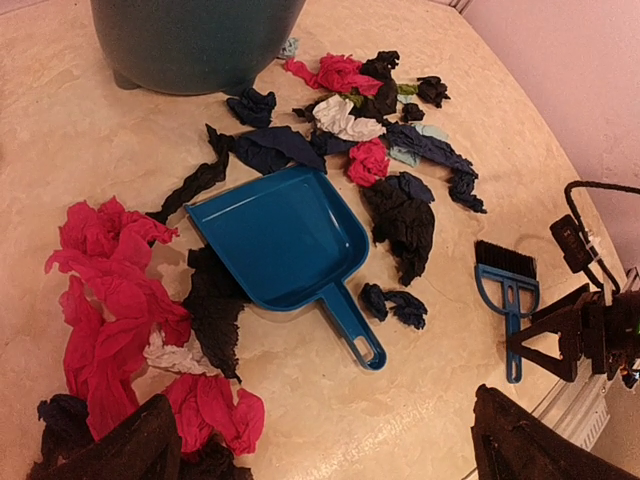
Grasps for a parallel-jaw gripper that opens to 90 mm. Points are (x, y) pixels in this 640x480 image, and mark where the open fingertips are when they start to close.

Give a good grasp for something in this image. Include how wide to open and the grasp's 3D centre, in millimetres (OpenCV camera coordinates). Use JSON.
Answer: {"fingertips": [[536, 312], [551, 392]], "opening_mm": 80, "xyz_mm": [210, 105, 275]}

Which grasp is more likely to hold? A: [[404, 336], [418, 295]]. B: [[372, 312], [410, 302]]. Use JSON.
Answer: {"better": "A", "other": "too_narrow"}

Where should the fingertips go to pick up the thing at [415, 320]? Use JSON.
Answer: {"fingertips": [[391, 284], [392, 330]]}

